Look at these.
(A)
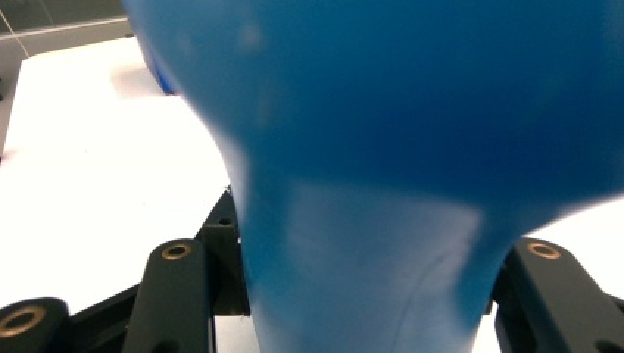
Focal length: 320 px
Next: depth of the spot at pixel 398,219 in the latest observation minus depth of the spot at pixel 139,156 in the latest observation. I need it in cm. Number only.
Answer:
-20
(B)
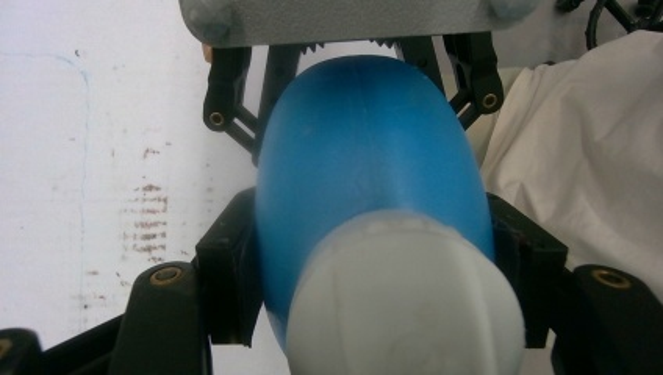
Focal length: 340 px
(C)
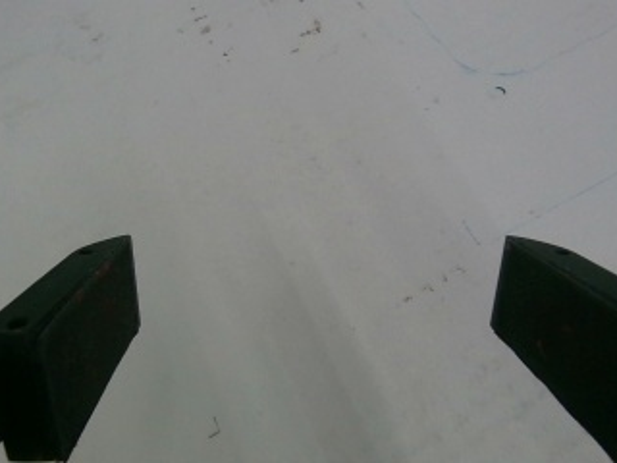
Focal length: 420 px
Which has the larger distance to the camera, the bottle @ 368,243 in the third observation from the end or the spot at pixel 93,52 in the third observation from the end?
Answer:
spot at pixel 93,52 in the third observation from the end
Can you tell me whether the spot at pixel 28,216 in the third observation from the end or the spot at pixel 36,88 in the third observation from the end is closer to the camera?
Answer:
spot at pixel 28,216 in the third observation from the end
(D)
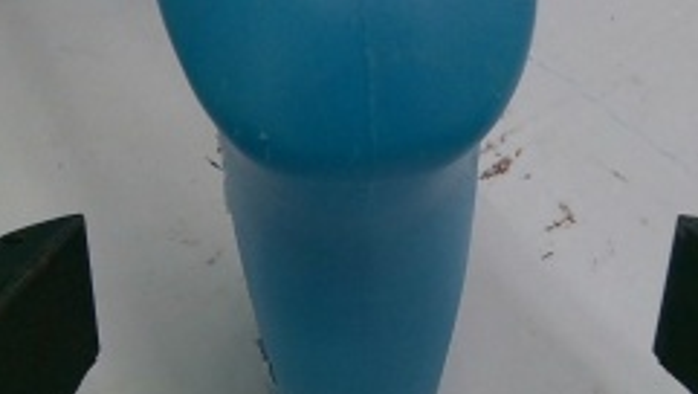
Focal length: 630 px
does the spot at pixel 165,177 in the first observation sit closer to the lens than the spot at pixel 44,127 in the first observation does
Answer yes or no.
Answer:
Yes
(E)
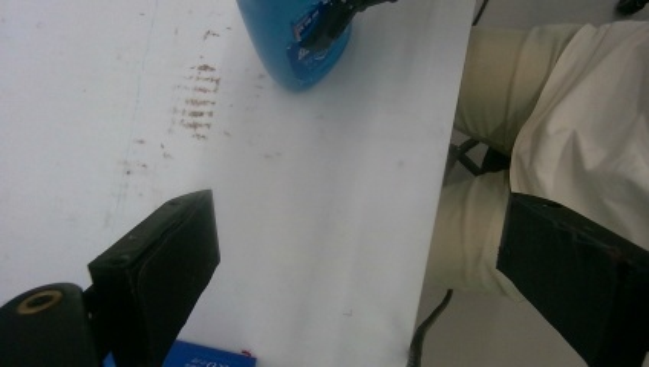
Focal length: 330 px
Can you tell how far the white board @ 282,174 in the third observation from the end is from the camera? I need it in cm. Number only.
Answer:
23
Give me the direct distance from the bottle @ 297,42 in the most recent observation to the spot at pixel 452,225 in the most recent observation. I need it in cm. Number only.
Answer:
32
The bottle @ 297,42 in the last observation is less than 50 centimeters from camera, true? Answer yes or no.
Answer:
Yes
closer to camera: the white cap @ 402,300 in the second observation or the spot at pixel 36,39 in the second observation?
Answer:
white cap @ 402,300 in the second observation
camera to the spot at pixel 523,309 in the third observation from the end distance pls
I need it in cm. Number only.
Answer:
9
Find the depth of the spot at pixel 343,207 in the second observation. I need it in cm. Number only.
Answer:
7
